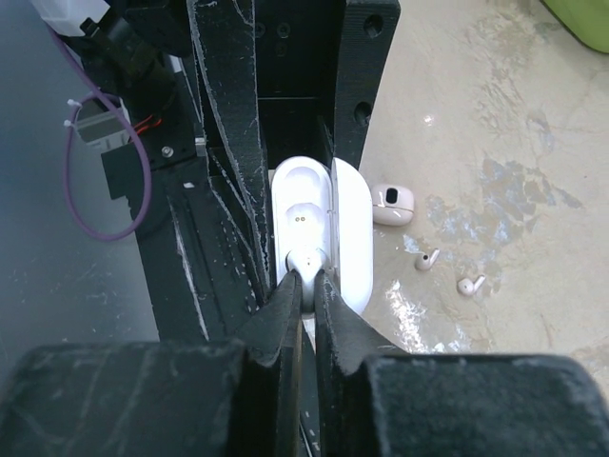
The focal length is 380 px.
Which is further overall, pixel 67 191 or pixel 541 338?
pixel 67 191

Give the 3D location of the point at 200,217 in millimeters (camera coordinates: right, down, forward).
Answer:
(-129, -19, 433)

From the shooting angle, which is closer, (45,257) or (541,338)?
(541,338)

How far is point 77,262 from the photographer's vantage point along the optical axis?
42.6cm

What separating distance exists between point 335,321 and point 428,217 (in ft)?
1.165

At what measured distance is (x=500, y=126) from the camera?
447 mm

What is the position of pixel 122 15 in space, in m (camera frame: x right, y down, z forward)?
(-0.128, -0.148, 0.250)

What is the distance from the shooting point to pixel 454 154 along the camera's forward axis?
1.445 feet

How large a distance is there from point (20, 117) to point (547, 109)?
0.669m

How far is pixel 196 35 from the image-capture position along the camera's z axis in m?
0.126

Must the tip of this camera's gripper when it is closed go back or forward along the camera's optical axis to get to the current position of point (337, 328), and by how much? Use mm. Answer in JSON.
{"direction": "back", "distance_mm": 63}

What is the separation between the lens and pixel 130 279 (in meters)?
0.417

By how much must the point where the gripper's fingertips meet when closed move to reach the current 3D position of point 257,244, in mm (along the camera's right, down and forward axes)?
(-21, -14, 6)

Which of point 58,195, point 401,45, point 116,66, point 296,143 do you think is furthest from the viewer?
point 401,45

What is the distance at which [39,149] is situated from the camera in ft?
1.540

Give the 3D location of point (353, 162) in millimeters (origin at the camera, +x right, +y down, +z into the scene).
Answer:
(18, -31, 160)

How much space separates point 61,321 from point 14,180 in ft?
0.639

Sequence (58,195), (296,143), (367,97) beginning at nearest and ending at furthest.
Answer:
(367,97)
(296,143)
(58,195)

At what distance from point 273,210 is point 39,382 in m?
0.121

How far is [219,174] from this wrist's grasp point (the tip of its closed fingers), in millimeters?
76

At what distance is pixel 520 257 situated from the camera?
40.4 centimetres

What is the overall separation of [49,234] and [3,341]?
0.409ft

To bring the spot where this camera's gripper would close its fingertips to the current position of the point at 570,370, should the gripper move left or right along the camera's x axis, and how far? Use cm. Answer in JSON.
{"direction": "right", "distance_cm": 2.5}

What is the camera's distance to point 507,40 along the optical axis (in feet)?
1.572

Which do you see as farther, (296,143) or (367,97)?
(296,143)

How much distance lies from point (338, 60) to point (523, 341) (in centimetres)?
36.1

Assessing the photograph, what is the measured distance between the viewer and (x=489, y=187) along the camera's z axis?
427 mm
